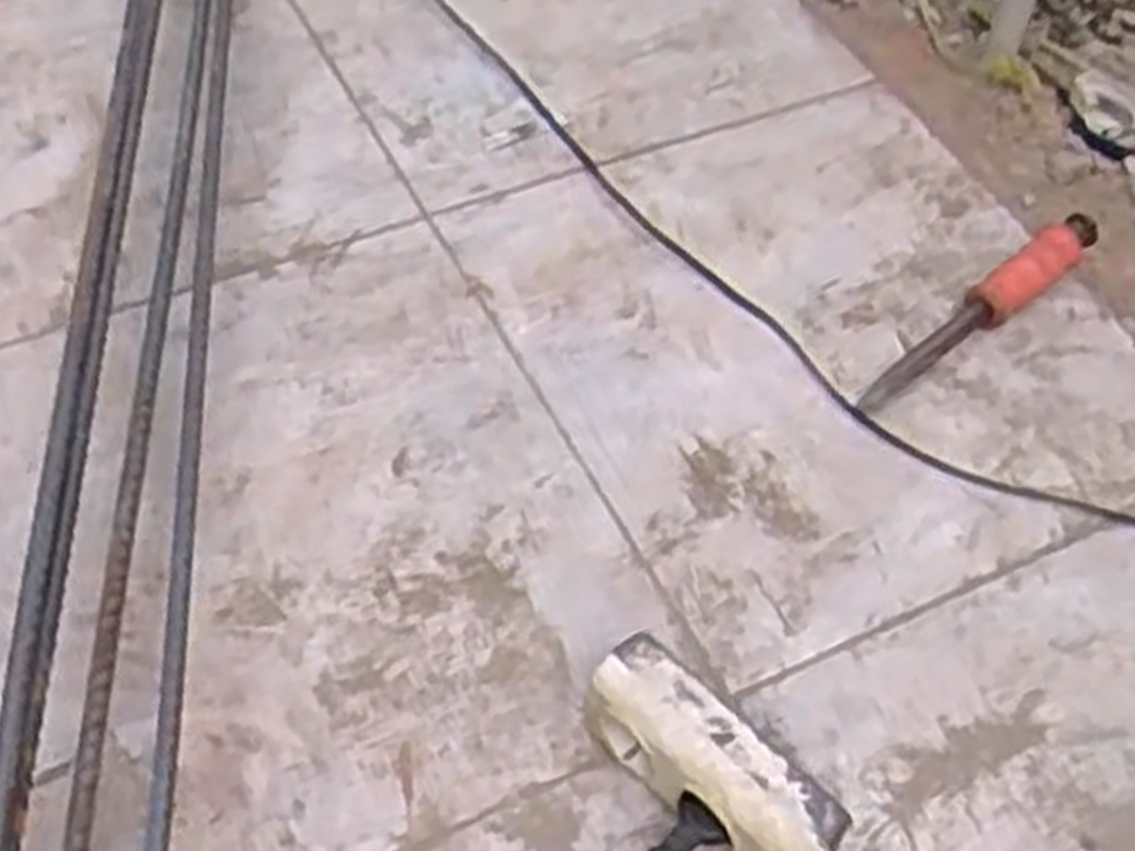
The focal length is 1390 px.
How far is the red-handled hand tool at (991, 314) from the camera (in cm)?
90.4
